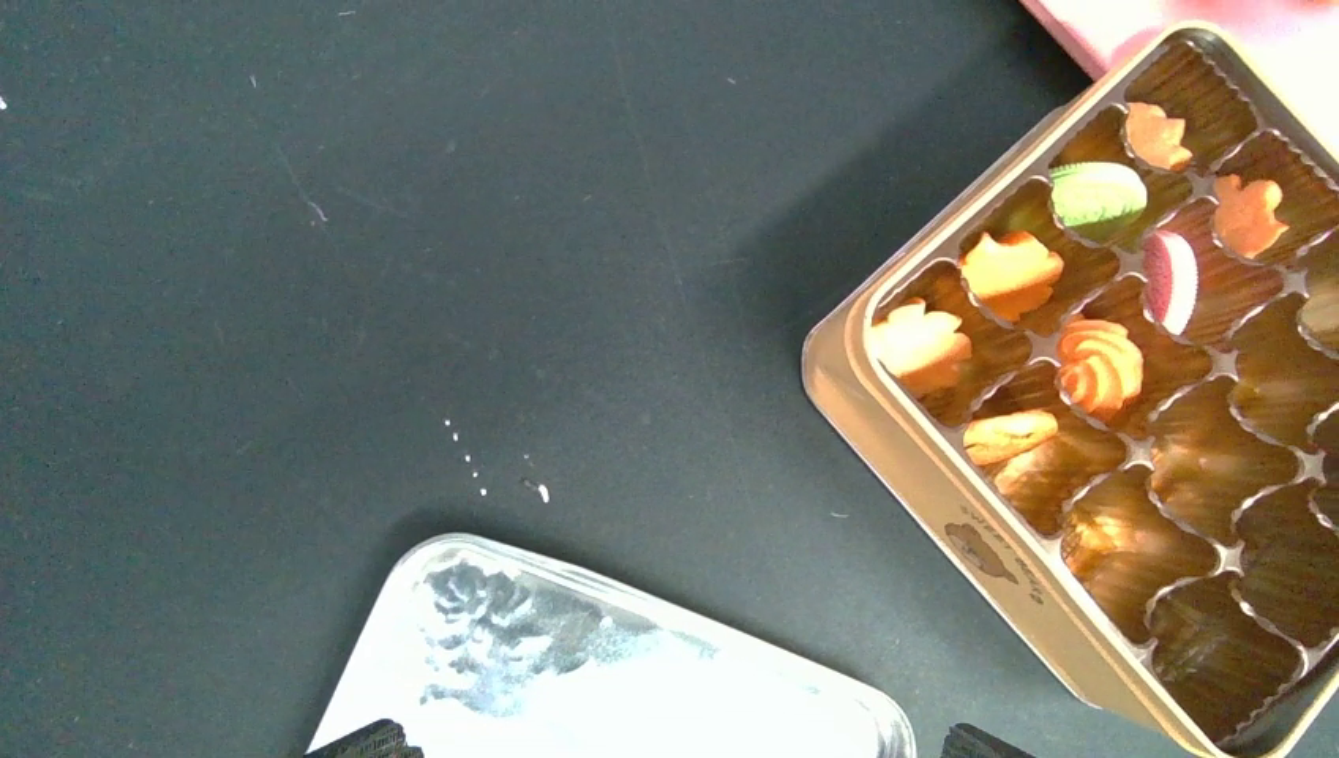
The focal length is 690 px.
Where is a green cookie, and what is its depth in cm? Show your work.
Position in the image: (1098, 198)
Opposite edges: (1051, 196), (1146, 191)
Span in pixels = sqrt((1146 - 1051)^2 + (196 - 191)^2) = 95 px
True span: about 3.2 cm
Distance = focal length * true span / span in pixels = 690 * 3.2 / 95 = 23.2 cm
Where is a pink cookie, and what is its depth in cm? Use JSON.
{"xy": [1172, 281], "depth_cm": 22.6}
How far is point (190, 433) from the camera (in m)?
0.223
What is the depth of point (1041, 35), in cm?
28.9
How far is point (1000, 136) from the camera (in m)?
0.280
